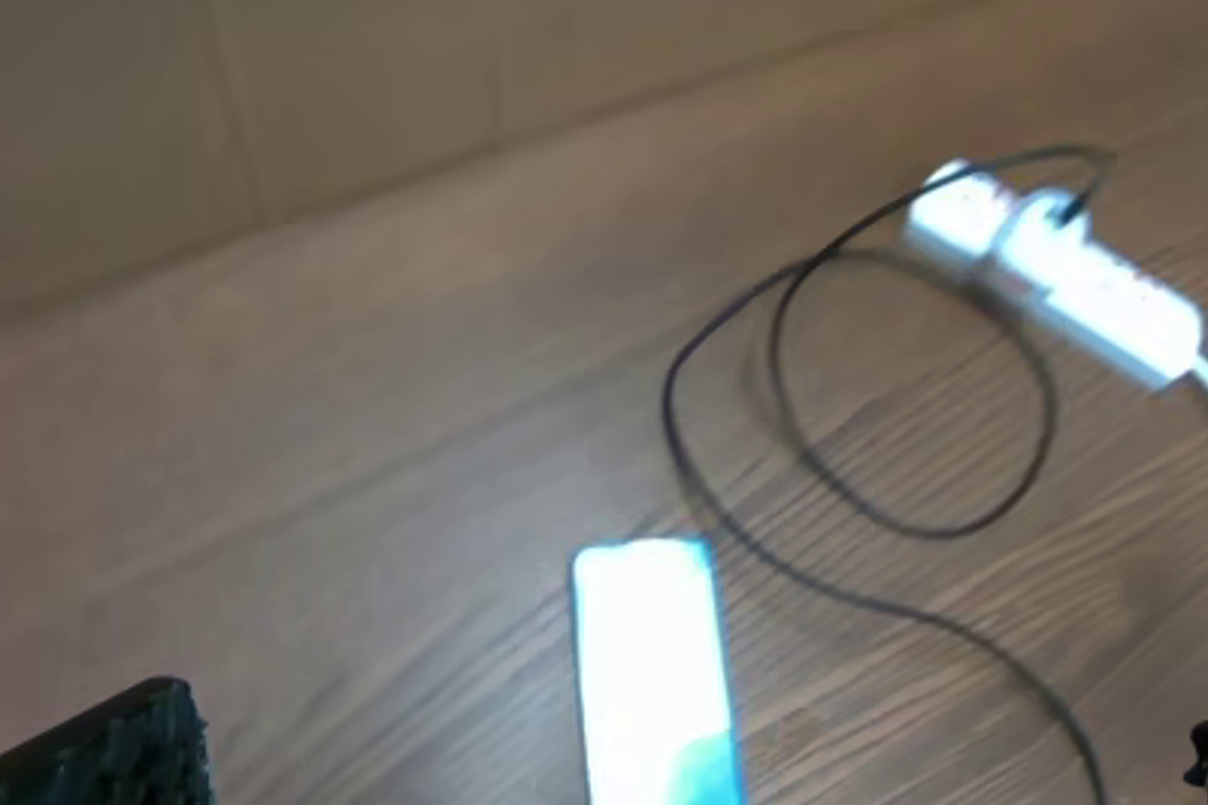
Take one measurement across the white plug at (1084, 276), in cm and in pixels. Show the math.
Actual size ≈ 19.8 cm
Opposite edges: (937, 191), (1199, 343)
Size in the image = √((1199 - 937)² + (343 - 191)²) = 303 px
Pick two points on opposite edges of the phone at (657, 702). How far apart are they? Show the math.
Actual size ≈ 7.4 cm
Opposite edges: (583, 712), (727, 694)
Size in the image = √((727 - 583)² + (712 - 694)²) = 145 px
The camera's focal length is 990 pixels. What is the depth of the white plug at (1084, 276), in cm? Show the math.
Distance from the camera = focal length × actual size / size in the image = 990 × 19.8 / 303 = 64.7 cm
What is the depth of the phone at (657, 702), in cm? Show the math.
Distance from the camera = focal length × actual size / size in the image = 990 × 7.4 / 145 = 50.5 cm
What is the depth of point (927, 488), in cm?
59.0
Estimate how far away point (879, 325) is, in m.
0.63
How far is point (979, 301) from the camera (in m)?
0.66
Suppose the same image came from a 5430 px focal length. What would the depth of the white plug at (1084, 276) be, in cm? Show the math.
Distance from the camera = focal length × actual size / size in the image = 5430 × 19.8 / 303 = 354.8 cm
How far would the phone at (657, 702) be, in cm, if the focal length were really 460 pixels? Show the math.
Distance from the camera = focal length × actual size / size in the image = 460 × 7.4 / 145 = 23.5 cm
